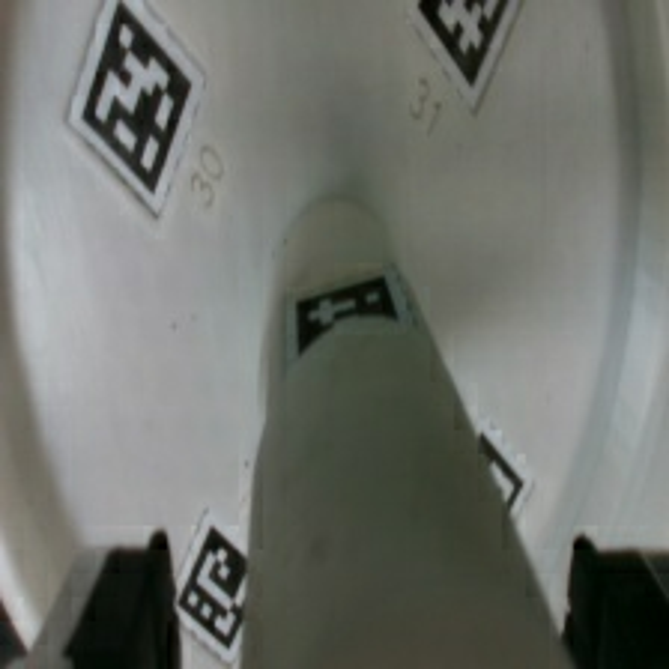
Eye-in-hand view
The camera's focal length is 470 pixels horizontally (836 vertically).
Question: camera to the point at <431, 291> distance pls
No need to be exact.
Answer: 141 mm

Question: What's the depth to the point at <312, 192>? No need to be exact.
Answer: 130 mm

Question: camera to the point at <380, 159> distance pls
No need to be exact.
Answer: 130 mm

Question: So how far away from us is the point at <449, 428> in this picture? No need to be exact.
Answer: 69 mm

